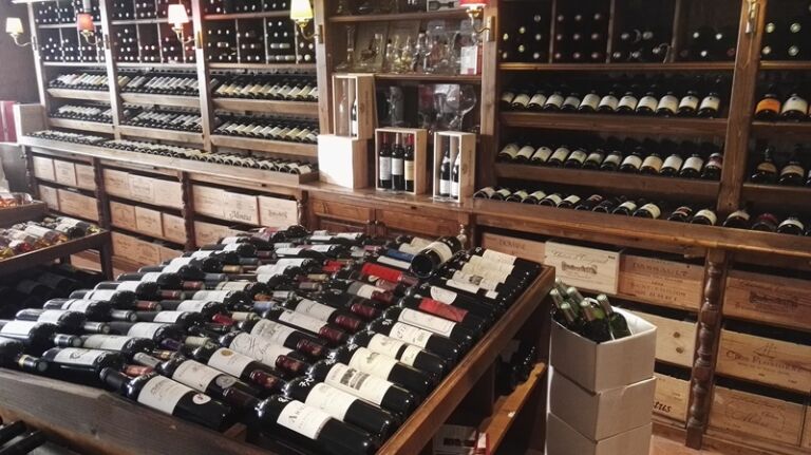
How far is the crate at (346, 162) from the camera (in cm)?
355.9
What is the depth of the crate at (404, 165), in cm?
338.4
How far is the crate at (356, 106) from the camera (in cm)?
340.0
